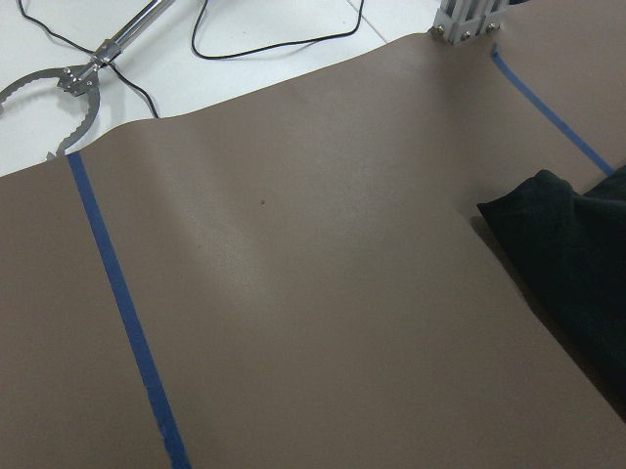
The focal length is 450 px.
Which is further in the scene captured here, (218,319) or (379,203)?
(379,203)

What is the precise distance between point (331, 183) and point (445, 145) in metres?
0.110

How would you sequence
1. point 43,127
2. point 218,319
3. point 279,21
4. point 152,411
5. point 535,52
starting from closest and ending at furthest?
point 152,411, point 218,319, point 535,52, point 43,127, point 279,21

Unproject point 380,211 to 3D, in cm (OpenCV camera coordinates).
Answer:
(5.3, -2.0, 35.9)

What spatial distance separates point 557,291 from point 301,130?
0.783 ft

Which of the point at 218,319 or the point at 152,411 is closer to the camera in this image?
the point at 152,411

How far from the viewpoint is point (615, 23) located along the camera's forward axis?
49.2cm

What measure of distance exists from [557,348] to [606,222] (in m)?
0.099

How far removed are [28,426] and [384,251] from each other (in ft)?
0.845

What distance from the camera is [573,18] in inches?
19.43

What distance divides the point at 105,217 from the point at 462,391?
28.5cm

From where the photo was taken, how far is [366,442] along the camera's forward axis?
27.6 centimetres

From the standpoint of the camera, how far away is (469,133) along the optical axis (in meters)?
0.404

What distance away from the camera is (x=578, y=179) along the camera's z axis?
0.385 metres

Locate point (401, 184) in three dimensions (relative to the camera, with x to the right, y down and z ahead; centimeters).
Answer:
(7.2, -4.4, 37.4)

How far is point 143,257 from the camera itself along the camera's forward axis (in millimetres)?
332

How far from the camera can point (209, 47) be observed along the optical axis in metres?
0.608

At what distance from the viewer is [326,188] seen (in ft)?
1.210

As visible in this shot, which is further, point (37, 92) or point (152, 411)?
point (37, 92)

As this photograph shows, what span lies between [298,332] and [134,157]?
202 millimetres

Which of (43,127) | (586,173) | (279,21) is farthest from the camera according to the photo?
(279,21)

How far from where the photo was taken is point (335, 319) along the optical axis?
314mm

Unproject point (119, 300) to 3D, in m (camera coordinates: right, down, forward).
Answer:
(-0.134, 0.044, 0.315)
